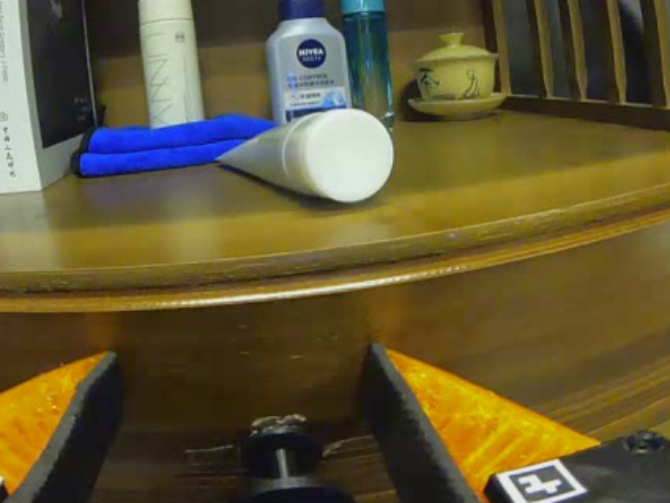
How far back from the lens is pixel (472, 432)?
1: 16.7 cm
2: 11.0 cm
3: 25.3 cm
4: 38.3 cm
2
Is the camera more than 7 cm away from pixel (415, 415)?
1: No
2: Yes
2
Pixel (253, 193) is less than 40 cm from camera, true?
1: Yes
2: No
1
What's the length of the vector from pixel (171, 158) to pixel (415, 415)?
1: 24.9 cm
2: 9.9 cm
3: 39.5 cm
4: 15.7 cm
1
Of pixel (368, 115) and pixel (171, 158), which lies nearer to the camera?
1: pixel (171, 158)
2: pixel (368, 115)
2
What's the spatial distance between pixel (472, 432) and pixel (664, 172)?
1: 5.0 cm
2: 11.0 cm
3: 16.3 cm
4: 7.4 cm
3
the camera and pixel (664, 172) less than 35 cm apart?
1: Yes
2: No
1
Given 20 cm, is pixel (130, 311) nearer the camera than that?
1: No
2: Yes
2
